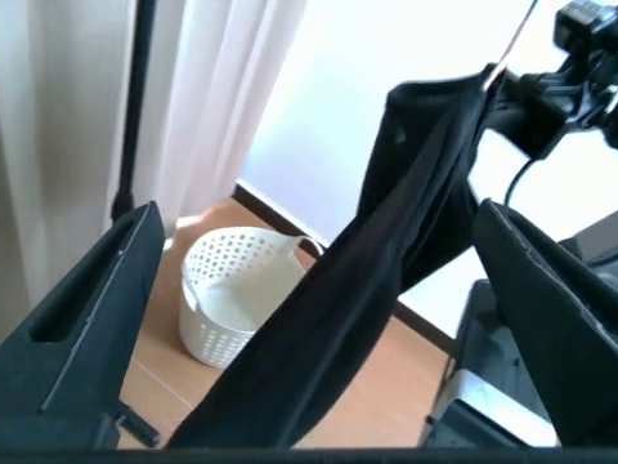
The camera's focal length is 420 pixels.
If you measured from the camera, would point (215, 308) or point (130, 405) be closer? point (130, 405)
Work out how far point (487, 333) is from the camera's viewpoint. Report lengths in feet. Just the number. 2.1
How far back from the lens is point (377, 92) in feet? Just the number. 4.7
